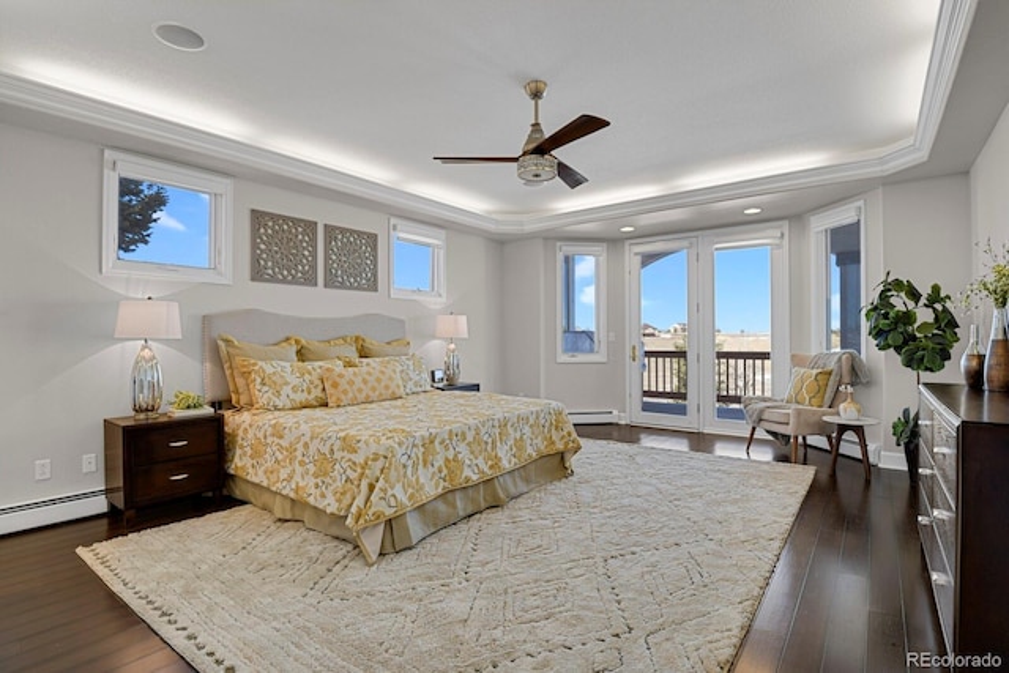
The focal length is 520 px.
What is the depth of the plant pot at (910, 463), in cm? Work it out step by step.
Edges: (912, 440), (912, 485)
Real size ≈ 33.9 cm
Size in pixels = 485 - 440 = 45 px
Depth = focal length · real size / size in pixels = 520 · 33.9 / 45 = 391.7 cm
